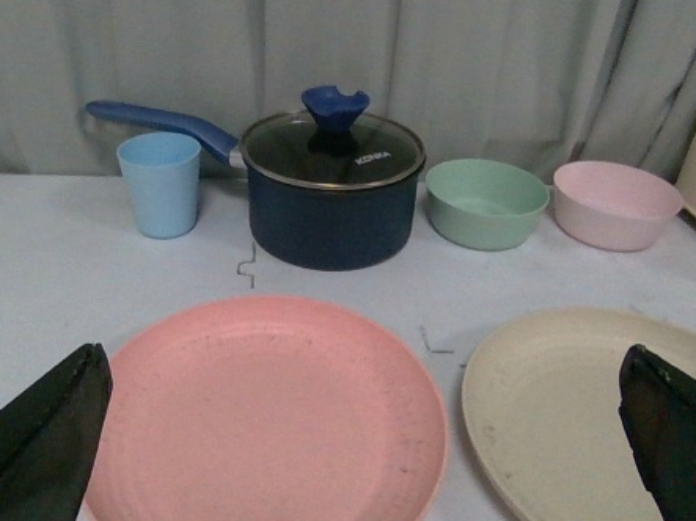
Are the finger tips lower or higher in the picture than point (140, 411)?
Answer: higher
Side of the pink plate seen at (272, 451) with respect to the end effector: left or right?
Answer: left
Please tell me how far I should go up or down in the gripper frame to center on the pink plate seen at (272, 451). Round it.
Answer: 25 centimetres down
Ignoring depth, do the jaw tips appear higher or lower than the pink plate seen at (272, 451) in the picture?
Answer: higher
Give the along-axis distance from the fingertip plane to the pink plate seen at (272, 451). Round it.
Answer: 19 centimetres
